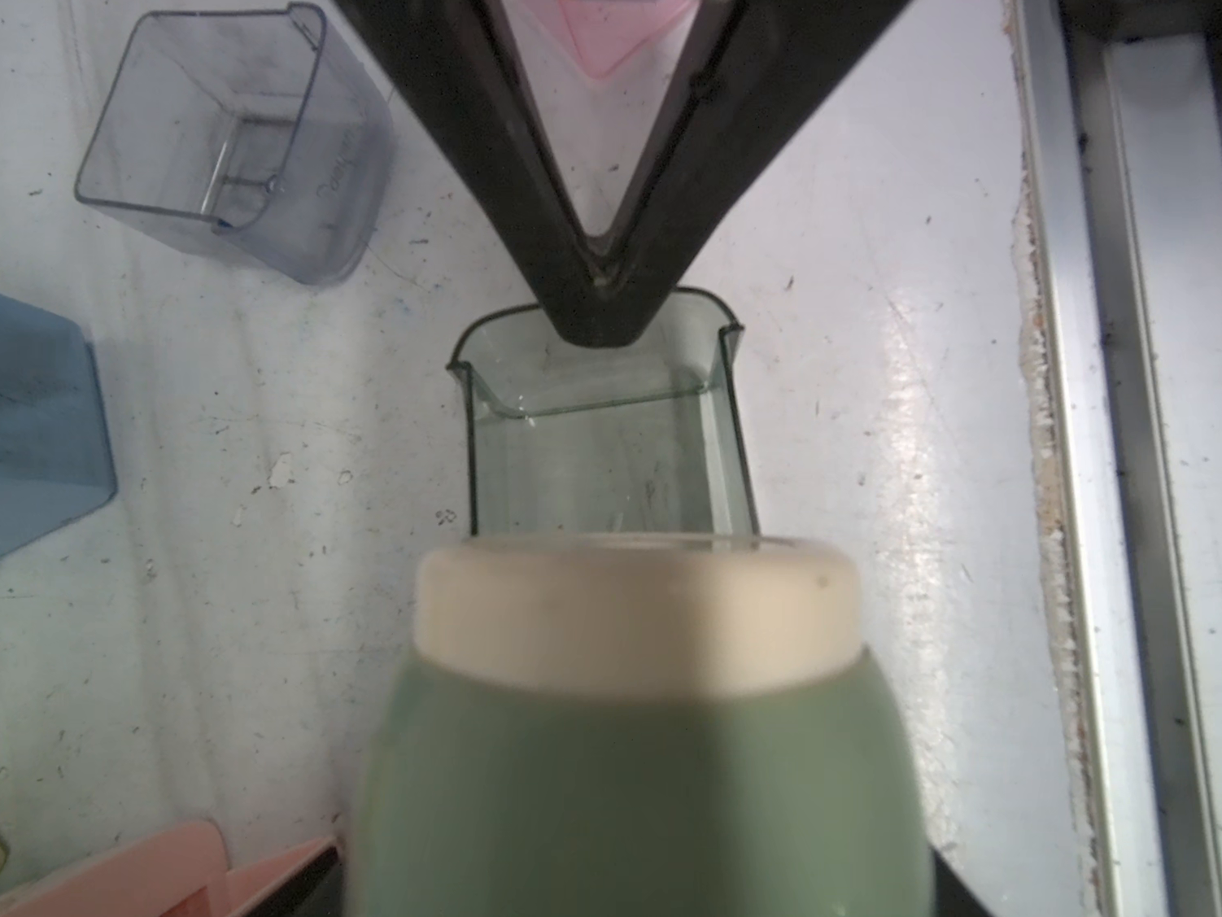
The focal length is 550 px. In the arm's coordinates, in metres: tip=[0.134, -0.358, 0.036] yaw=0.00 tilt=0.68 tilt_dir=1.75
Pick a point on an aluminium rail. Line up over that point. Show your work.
Aluminium rail: at (1162, 458)
Spot straight below the gripper: (634, 713)
Error right in the image ~ 0.111 m
Error up in the image ~ 0.050 m
Image right, in the arm's axes = (cos(yaw), sin(yaw)) = (cos(0.00), sin(0.00)) = (1.000, 0.000)
Image up, in the arm's axes = (-sin(yaw), cos(yaw)) = (0.000, 1.000)
Move = error right * image right + error up * image up = 0.111 * (1.000, 0.000) + 0.050 * (0.000, 1.000) = (0.111, 0.050) m
Goal = tip + move = (0.134, -0.358) + (0.111, 0.050) = (0.245, -0.308) m
Distance to move = sqrt(0.111**2 + 0.050**2) = 0.122 m
Lined up already (within 0.02 m)? 0.122 >= 0.02, so no
